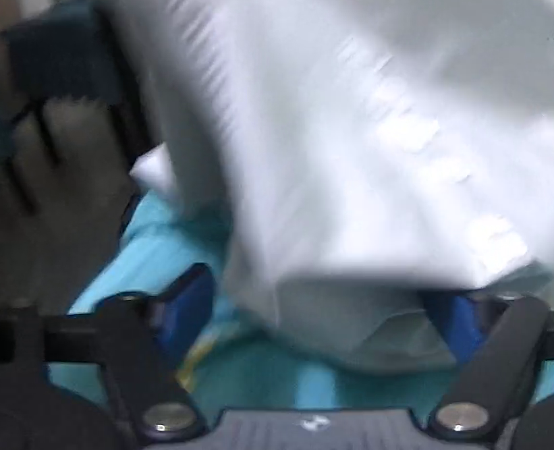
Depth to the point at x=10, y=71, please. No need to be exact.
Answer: 122 centimetres.
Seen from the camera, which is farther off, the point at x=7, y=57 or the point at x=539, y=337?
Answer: The point at x=7, y=57.
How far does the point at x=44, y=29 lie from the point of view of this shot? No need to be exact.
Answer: 105 centimetres.
